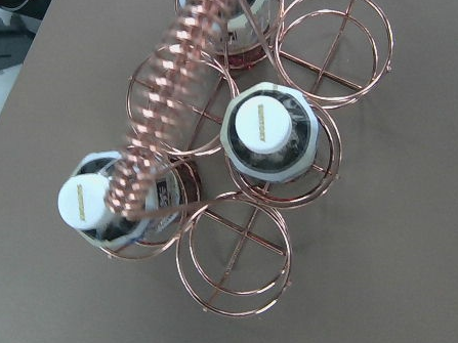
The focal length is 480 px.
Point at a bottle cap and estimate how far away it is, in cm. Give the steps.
Pixel: (263, 123)
Endpoints: (242, 104), (284, 145)
Apparent span = √((284 − 242)² + (145 − 104)²) = 59 px
True span ≈ 3.2 cm
Depth = focal length × true span ÷ apparent span = 480 × 3.2 ÷ 59 = 26.0 cm
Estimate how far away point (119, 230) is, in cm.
30.3
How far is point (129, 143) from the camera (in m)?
0.249
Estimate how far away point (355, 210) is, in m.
0.448
